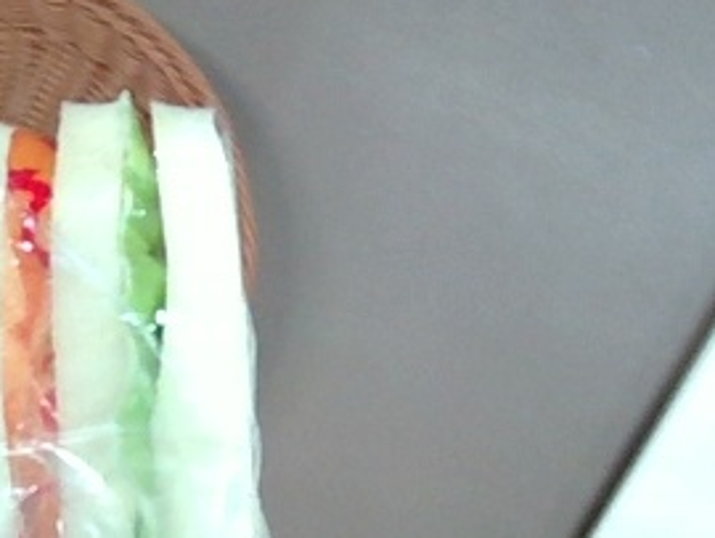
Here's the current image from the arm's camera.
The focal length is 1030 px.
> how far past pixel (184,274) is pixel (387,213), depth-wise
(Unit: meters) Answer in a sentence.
How much farther pixel (387,213) is than pixel (184,274) from the camera: 0.424 metres.
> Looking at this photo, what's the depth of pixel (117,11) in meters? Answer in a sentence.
The camera sees pixel (117,11) at a depth of 0.478 metres.
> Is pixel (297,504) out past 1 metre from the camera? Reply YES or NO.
NO.
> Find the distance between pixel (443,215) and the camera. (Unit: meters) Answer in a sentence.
From the viewpoint of this photo, pixel (443,215) is 0.571 metres away.
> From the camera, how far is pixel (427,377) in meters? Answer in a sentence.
The range from the camera to pixel (427,377) is 0.589 metres.
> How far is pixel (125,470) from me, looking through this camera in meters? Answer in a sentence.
Looking through the camera, pixel (125,470) is about 0.132 metres away.
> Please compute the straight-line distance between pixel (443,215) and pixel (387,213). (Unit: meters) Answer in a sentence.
Between pixel (443,215) and pixel (387,213), the distance is 0.031 metres.
